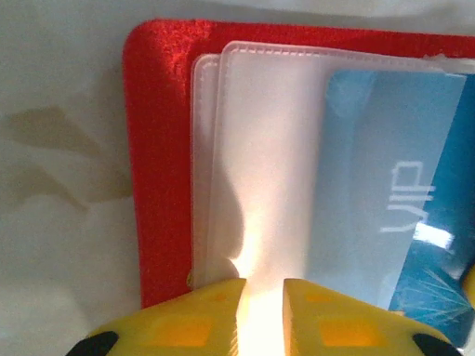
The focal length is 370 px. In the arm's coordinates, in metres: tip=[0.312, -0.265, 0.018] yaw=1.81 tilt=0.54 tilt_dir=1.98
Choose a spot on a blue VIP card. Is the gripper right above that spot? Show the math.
Blue VIP card: at (425, 154)
Spot straight below the gripper: (262, 294)
Gap right in the image ≈ 0.038 m
Gap up in the image ≈ 0.036 m
Image right, in the arm's axes = (cos(yaw), sin(yaw)) = (cos(1.81), sin(1.81)) = (-0.237, 0.972)
Image up, in the arm's axes = (-sin(yaw), cos(yaw)) = (-0.972, -0.237)
Move = gap right * image right + gap up * image up = 0.038 * (-0.237, 0.972) + 0.036 * (-0.972, -0.237) = (-0.044, 0.028) m
New position = tip + move = (0.312, -0.265) + (-0.044, 0.028) = (0.268, -0.237) m
Length of the move = sqrt((-0.044)^2 + 0.028^2) = 0.052 m
Lined up (within 0.02 m)? 0.052 >= 0.02, so no
